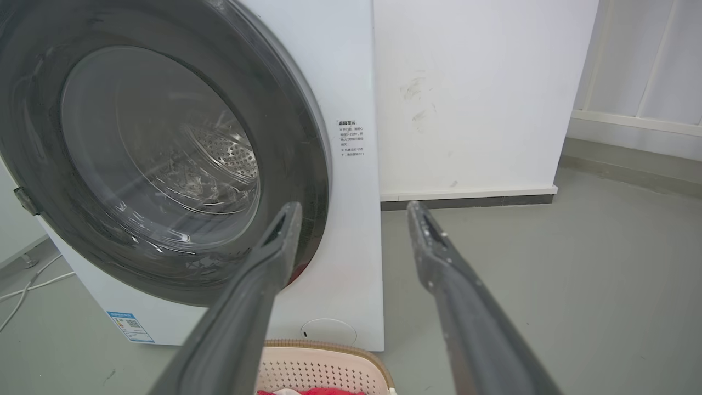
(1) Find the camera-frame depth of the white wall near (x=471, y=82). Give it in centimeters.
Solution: 82.3cm from the camera.
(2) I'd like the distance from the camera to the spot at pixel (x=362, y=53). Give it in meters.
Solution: Somewhere near 0.299m.
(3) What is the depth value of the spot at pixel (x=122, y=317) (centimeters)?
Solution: Approximately 58.3cm.
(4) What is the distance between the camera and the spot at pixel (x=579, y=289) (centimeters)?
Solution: The depth is 67.1cm.
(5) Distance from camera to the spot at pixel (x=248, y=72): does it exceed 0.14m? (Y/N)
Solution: Y
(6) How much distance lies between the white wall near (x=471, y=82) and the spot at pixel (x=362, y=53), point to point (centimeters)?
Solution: It's about 66.3cm.
